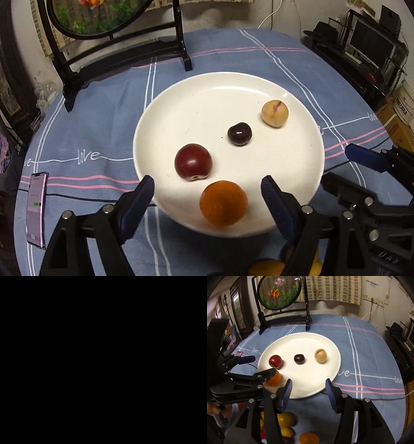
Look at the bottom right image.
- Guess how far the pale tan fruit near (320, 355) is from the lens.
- Looking through the camera, the pale tan fruit near (320, 355) is about 21.2 cm away.
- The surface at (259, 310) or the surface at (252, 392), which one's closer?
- Comparing the surface at (252, 392) with the surface at (259, 310), the nearer to the camera is the surface at (252, 392).
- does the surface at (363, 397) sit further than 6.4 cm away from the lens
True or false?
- true
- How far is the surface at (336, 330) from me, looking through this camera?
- Judging by eye, the surface at (336, 330) is 34.9 cm from the camera.
